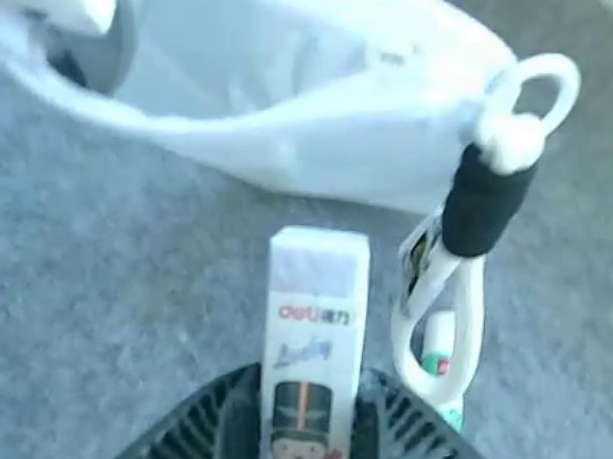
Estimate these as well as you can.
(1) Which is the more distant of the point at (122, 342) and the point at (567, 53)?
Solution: the point at (567, 53)
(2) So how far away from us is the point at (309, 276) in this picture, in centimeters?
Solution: 11.5 cm
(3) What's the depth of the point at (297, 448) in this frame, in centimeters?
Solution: 12.1 cm
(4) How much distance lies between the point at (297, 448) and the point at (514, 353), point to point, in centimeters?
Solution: 20.7 cm
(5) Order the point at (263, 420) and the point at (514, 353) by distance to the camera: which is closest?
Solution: the point at (263, 420)
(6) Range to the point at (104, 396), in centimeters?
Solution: 27.0 cm
